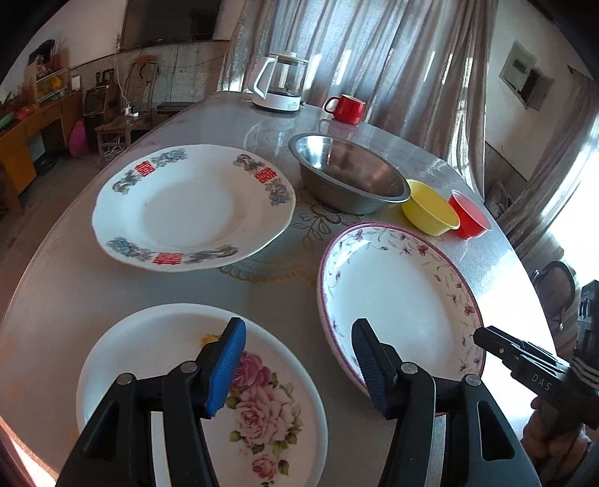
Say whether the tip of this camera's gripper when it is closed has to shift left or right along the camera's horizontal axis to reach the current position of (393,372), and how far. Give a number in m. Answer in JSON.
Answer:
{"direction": "right", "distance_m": 0.036}

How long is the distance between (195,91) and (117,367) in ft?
6.966

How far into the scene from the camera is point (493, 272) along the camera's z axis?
32.4 cm

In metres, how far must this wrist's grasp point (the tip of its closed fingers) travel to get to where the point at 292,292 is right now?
0.061

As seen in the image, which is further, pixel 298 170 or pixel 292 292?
pixel 298 170

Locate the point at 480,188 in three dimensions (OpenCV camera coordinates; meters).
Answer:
(1.662, -0.658, 1.515)

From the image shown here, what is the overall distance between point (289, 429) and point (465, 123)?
2.145 meters

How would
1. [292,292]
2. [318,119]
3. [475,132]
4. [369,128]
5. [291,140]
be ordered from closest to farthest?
[292,292] < [291,140] < [318,119] < [369,128] < [475,132]

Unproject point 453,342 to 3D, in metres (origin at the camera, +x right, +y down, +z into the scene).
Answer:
(0.164, 0.085, 0.190)

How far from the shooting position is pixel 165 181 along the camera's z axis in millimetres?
217

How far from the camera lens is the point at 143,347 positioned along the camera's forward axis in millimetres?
115

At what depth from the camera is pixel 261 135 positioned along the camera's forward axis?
1.258 feet

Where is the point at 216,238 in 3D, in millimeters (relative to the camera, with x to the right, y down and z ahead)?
(-75, -22, 204)

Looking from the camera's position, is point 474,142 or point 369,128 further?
point 474,142

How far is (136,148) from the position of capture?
273 millimetres

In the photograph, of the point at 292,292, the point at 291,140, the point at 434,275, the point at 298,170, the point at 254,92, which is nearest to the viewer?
the point at 292,292

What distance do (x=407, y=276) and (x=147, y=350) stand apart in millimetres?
249

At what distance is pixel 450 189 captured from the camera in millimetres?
521

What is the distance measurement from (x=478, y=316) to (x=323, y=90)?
5.827 ft

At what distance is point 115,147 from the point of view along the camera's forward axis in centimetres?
141.3

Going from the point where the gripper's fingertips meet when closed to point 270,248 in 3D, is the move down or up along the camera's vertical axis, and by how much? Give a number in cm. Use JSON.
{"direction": "up", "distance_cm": 4.6}

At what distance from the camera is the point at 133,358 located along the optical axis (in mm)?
109

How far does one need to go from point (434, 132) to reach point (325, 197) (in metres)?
1.758

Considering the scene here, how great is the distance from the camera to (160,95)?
1354mm

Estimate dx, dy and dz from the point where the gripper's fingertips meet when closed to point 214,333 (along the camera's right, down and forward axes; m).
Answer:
(-0.052, 0.011, 0.004)

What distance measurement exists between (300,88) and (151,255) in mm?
589

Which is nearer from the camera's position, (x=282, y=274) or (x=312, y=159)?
(x=282, y=274)
